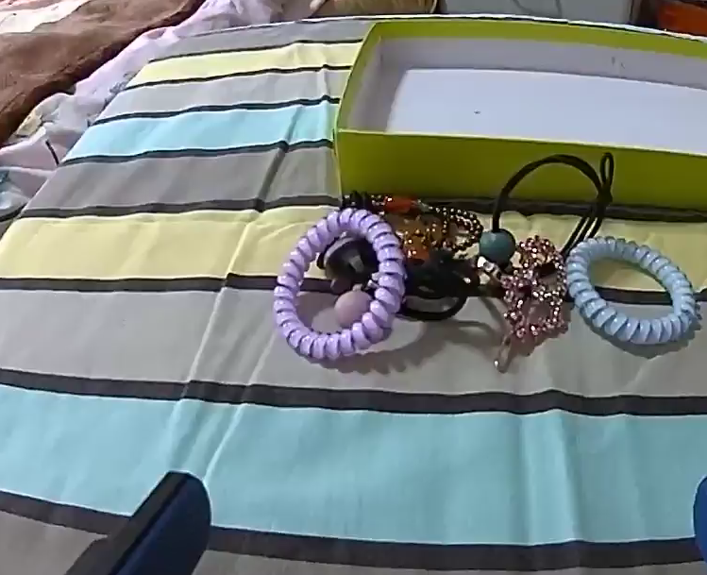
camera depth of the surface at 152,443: 7.1 in.
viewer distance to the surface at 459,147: 9.2 in.
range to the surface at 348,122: 10.8 in.
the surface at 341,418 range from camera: 7.1 in.
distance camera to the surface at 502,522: 5.9 in.
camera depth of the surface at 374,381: 7.5 in.
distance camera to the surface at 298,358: 7.9 in.
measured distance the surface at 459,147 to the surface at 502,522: 5.9 in.
